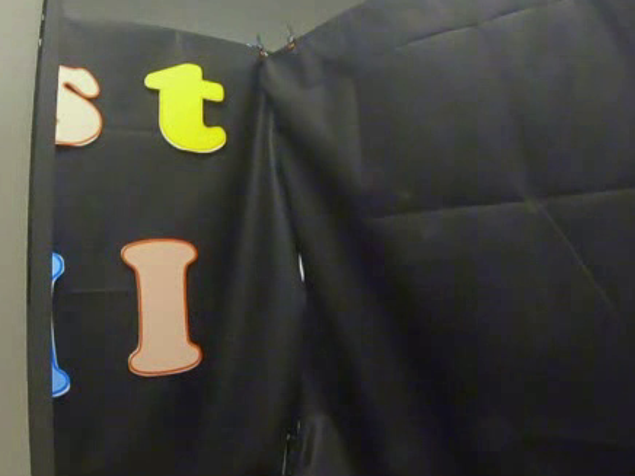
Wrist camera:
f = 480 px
> how far away is pixel (478, 431) from the camera in this shot
The picture puts pixel (478, 431) at a depth of 66.7 cm.
> Length of the straight line joining pixel (118, 371) and pixel (275, 38)?
distance from pixel (118, 371) to pixel (275, 38) is roughly 118.8 cm
> Quick one: pixel (442, 351) or pixel (268, 473), which is farther out from the camera?
Depth comparison of pixel (268, 473) and pixel (442, 351): the farther is pixel (268, 473).
> From where this photo was taken, how far away is pixel (275, 38)?
The picture puts pixel (275, 38) at a depth of 136.1 cm.
